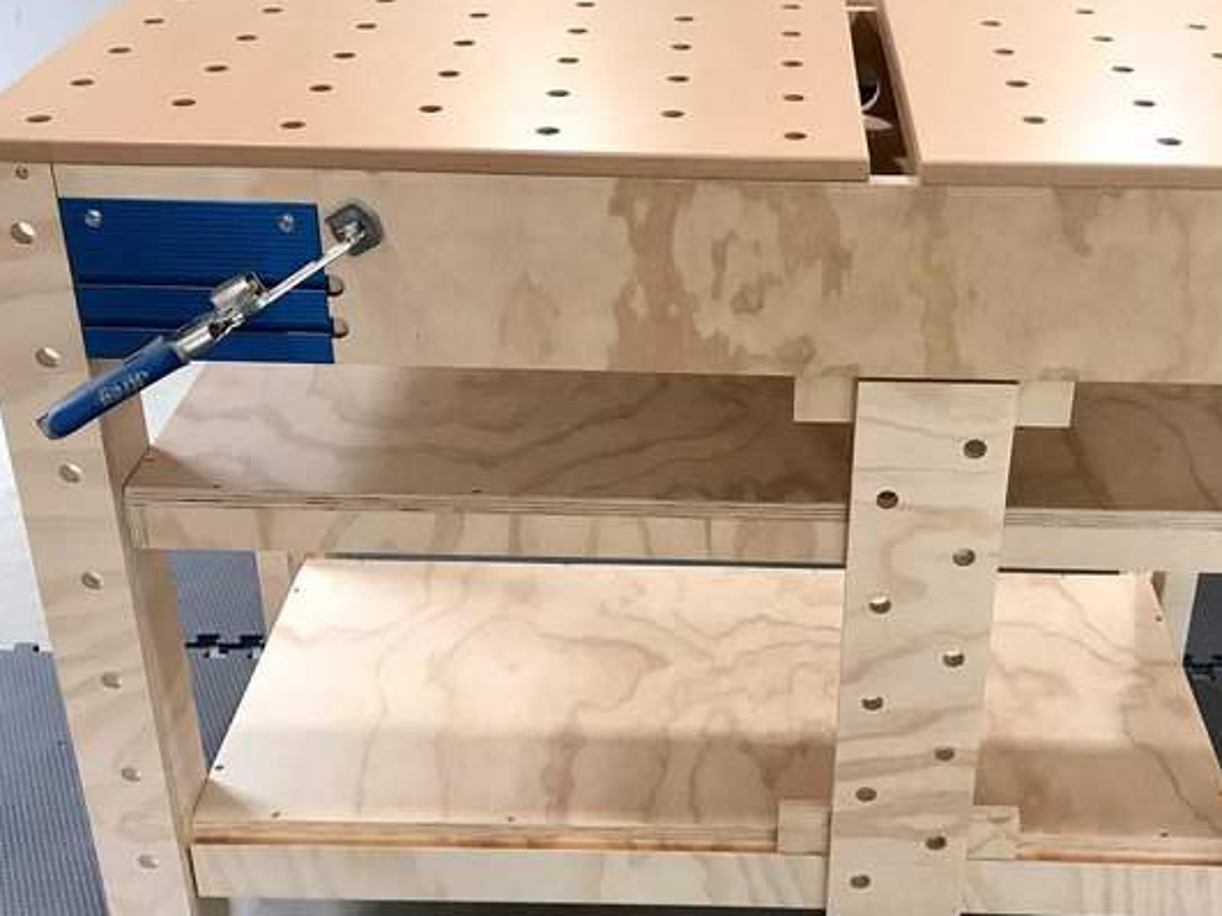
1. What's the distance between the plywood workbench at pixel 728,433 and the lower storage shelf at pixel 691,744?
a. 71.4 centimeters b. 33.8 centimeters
b. 33.8 centimeters
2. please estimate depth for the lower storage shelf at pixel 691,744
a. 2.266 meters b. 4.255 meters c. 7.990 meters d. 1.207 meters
a. 2.266 meters
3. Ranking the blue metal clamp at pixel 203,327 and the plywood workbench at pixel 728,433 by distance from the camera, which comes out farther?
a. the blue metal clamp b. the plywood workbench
b. the plywood workbench
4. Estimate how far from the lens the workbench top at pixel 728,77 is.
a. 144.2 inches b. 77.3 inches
b. 77.3 inches
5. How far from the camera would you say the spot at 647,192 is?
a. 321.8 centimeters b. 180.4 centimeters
b. 180.4 centimeters
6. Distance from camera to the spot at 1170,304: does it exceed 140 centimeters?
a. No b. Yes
b. Yes
